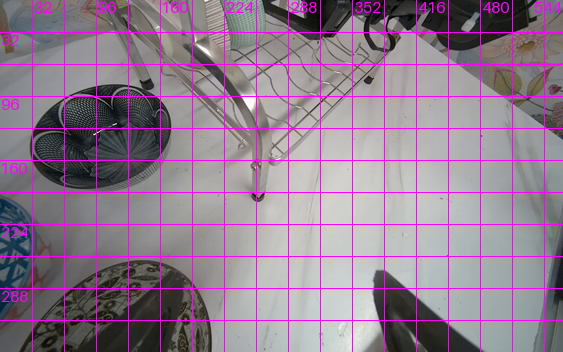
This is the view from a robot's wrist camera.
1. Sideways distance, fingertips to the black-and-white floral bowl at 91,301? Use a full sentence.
The left-right offset of the black-and-white floral bowl at 91,301 with respect to the end effector is 0.144 meters to the left.
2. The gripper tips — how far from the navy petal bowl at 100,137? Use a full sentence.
The distance from the fingertips to the navy petal bowl at 100,137 is 0.259 meters.
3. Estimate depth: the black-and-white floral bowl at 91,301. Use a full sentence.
The distance between the lens and the black-and-white floral bowl at 91,301 is 0.153 meters.
